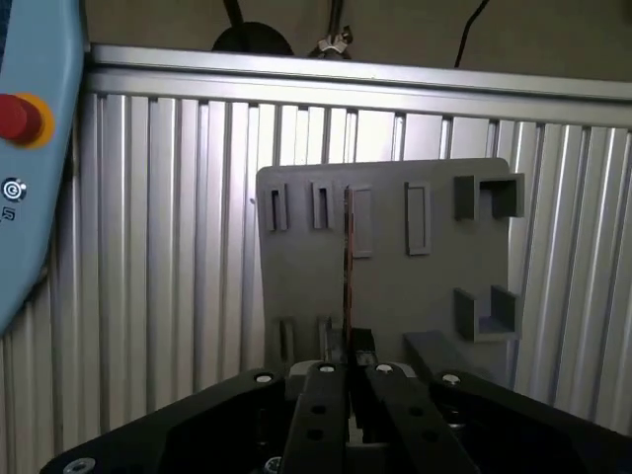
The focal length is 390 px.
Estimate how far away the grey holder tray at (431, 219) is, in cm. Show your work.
Real size ~ 20.6 cm
Edge pixels: (262, 271), (507, 271)
Apparent size = 507 - 262 = 245 px
Distance from the camera = focal length * real size / apparent size = 390 * 20.6 / 245 = 32.8 cm
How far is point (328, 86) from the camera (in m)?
0.31
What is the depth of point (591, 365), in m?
0.35
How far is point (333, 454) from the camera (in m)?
0.07
